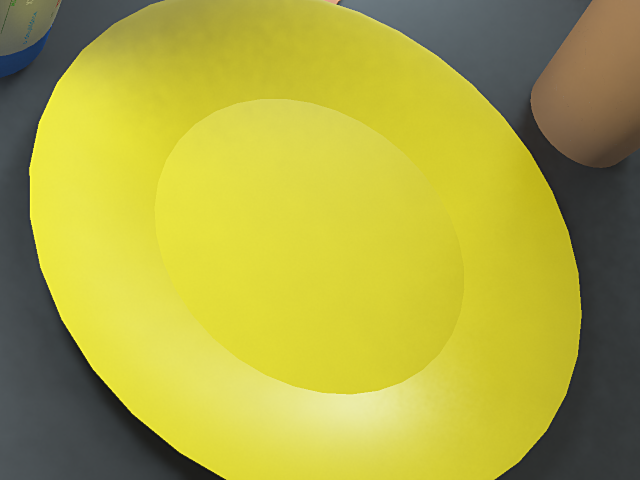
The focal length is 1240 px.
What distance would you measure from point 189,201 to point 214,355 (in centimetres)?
6.6

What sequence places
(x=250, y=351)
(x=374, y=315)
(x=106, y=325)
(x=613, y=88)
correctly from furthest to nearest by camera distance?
1. (x=613, y=88)
2. (x=374, y=315)
3. (x=250, y=351)
4. (x=106, y=325)

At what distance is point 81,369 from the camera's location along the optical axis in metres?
0.434

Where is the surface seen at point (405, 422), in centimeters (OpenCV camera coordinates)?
(3.2, 6.9, 46.6)

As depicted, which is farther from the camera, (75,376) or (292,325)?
(292,325)

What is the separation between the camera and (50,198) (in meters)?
0.446

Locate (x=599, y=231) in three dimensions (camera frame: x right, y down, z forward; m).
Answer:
(0.129, -0.004, 0.571)

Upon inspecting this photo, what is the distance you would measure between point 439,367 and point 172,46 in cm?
16.9

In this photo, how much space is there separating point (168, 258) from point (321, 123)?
4.05 inches

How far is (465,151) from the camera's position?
54.7 centimetres

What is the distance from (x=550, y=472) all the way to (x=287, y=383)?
11.6 centimetres

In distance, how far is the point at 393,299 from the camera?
49.9cm

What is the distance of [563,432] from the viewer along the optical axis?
19.93 inches

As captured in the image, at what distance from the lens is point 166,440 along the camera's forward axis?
41.8cm

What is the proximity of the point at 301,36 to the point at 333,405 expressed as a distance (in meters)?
0.169

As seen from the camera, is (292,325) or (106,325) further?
(292,325)

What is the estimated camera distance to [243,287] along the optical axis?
47.3 cm

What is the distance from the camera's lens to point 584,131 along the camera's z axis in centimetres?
56.9

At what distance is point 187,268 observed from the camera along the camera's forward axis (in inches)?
18.40

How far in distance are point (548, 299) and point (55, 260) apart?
20.8cm

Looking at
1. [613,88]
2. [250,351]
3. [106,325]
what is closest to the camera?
[106,325]

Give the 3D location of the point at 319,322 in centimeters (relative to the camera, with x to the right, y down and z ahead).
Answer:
(0.0, 3.2, 47.9)

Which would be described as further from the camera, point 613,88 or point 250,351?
point 613,88
